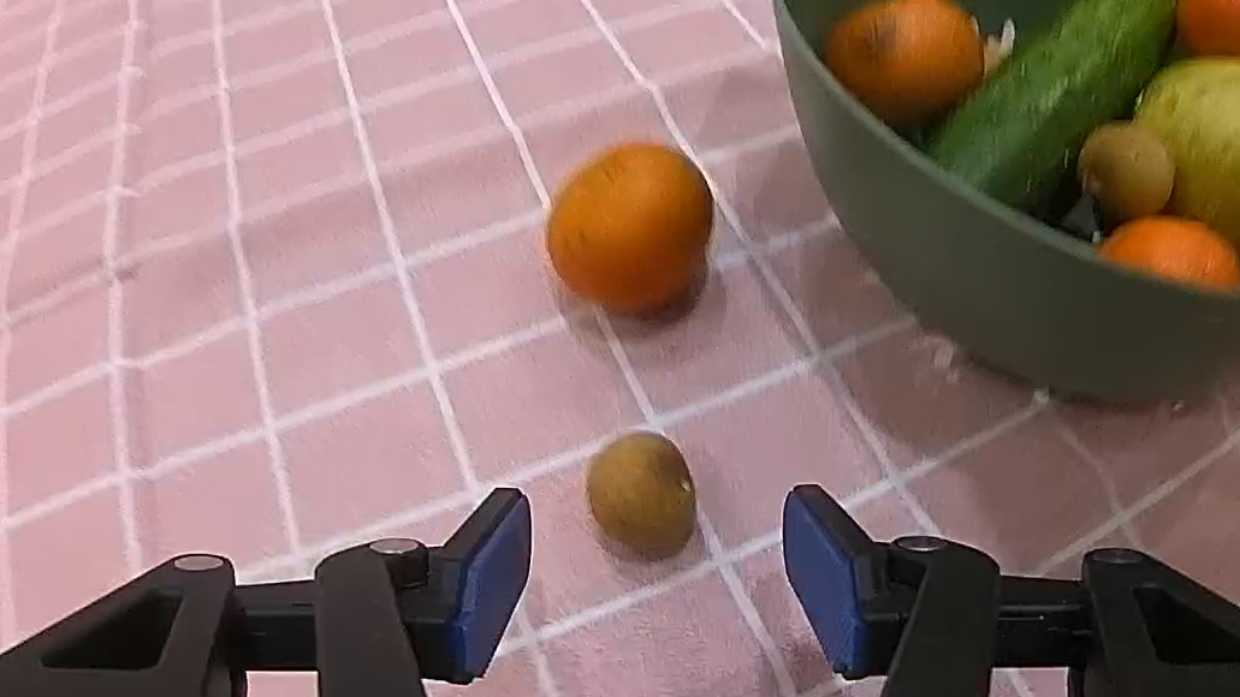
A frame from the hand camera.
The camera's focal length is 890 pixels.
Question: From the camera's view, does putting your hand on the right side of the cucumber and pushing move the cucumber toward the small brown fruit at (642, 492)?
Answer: yes

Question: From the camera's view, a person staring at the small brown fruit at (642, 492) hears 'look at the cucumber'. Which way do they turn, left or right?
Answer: right

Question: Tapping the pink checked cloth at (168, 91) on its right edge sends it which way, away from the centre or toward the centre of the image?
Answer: away from the centre

